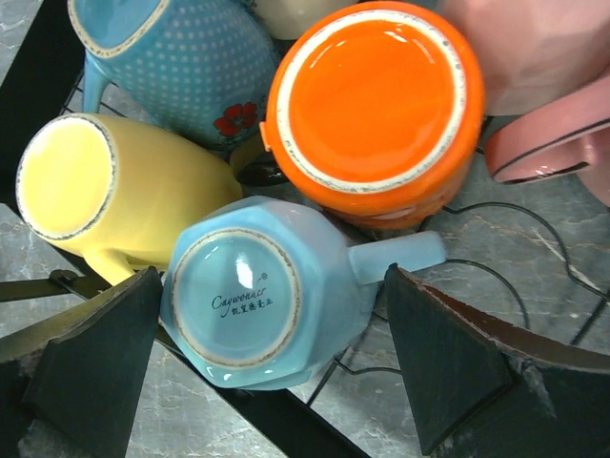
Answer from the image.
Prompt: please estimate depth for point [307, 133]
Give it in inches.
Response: It's roughly 6.3 inches from the lens.

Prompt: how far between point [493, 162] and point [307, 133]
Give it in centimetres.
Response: Straight line: 8.3 centimetres.

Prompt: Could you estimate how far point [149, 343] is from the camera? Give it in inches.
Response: Maybe 5.1 inches.

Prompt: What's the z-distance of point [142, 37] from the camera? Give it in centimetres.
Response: About 16.5 centimetres.

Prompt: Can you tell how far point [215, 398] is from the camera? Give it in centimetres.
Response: Around 28.0 centimetres.

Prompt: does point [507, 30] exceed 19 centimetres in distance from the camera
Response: No.

